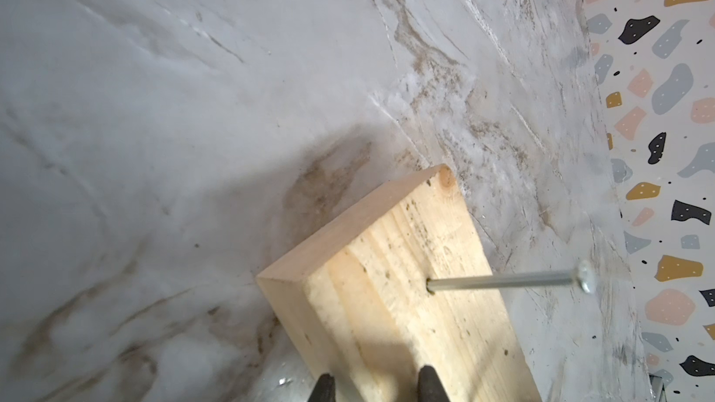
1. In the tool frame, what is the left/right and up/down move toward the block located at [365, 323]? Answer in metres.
right by 0.000 m, then up by 0.026 m
